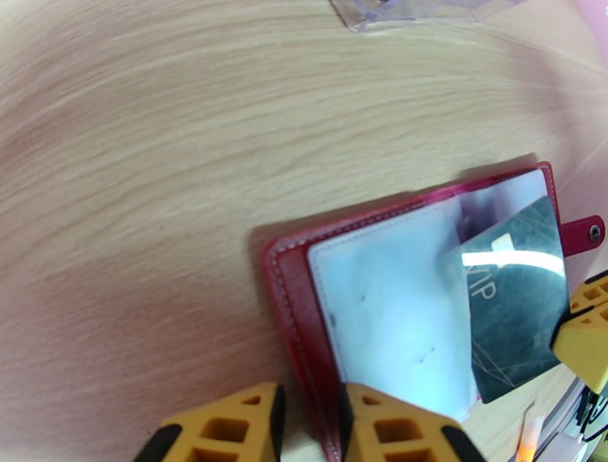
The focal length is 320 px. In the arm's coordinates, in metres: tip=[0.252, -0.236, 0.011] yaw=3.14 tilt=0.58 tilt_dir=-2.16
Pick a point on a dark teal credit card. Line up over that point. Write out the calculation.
Dark teal credit card: pixel (516, 304)
Going straight down, the gripper lands at: (312, 392)
Offset right in the image ≈ 0.085 m
Offset up in the image ≈ 0.020 m
Image right, in the arm's axes = (cos(yaw), sin(yaw)) = (cos(3.14), sin(3.14)) = (-1.000, 0.002)
Image up, in the arm's axes = (-sin(yaw), cos(yaw)) = (-0.002, -1.000)
Move = offset right × image right + offset up × image up = 0.085 × (-1.000, 0.002) + 0.020 × (-0.002, -1.000) = (-0.085, -0.020) m
New position = tip + move = (0.252, -0.236) + (-0.085, -0.020) = (0.167, -0.256) m
Length of the move = √((-0.085)² + (-0.020)²) = 0.087 m
Lined up before moving (within 0.02 m)? 0.087 ≥ 0.02, so no
